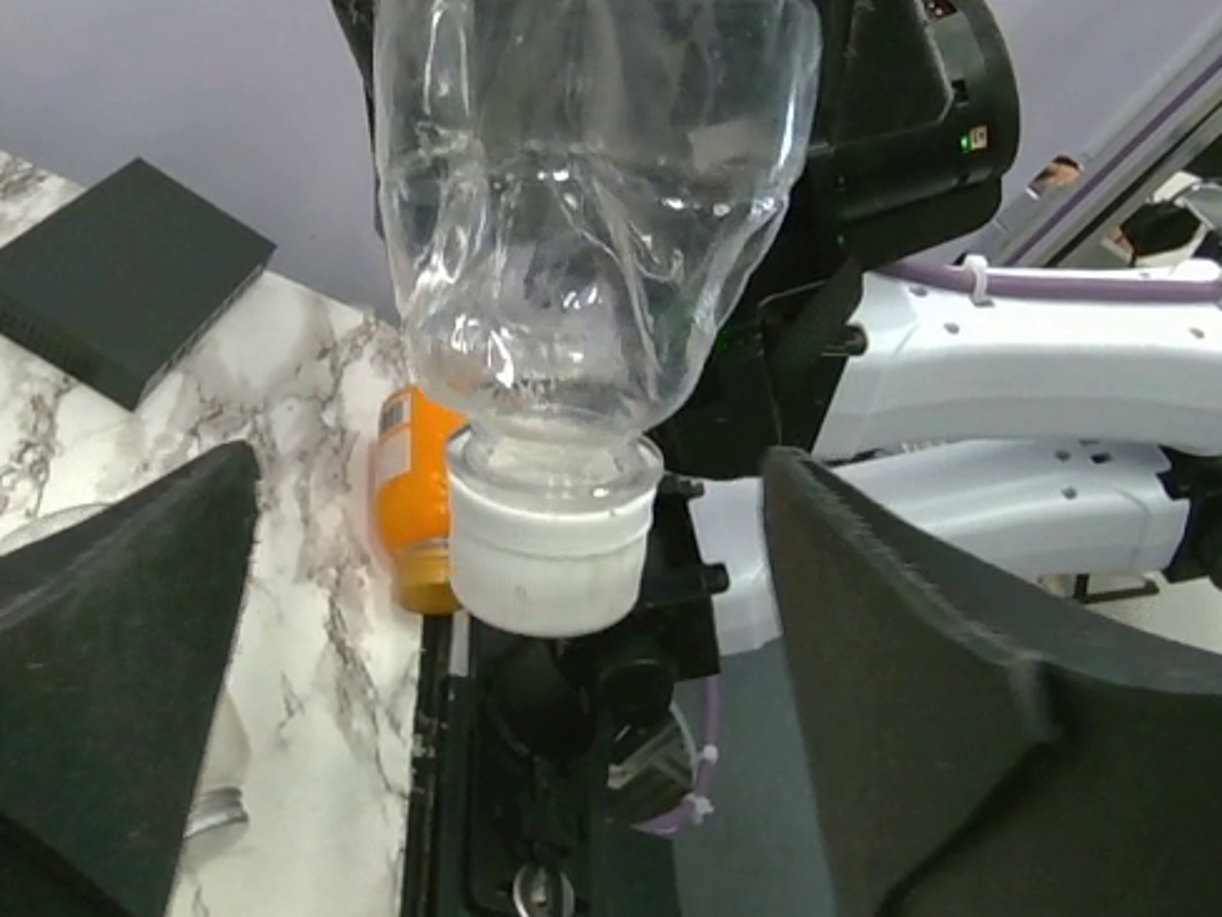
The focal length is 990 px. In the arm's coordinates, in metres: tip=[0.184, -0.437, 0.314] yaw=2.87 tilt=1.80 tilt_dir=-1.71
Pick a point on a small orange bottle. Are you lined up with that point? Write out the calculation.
Small orange bottle: pixel (411, 432)
Spot straight below the gripper: (507, 469)
Error right in the image: about 0.063 m, after correcting for the viewing angle (in raw pixels, the point is left of the landing spot)
Error up in the image: about 0.297 m
Image right, in the arm's axes = (cos(yaw), sin(yaw)) = (cos(2.87), sin(2.87)) = (-0.963, 0.268)
Image up, in the arm's axes = (-sin(yaw), cos(yaw)) = (-0.268, -0.963)
Move = error right * image right + error up * image up = 0.063 * (-0.963, 0.268) + 0.297 * (-0.268, -0.963) = (-0.140, -0.269) m
New position = tip + move = (0.184, -0.437) + (-0.140, -0.269) = (0.044, -0.706) m
Distance to move = sqrt((-0.140)^2 + (-0.269)^2) = 0.303 m
Lined up (within 0.02 m)? 0.303 >= 0.02, so no
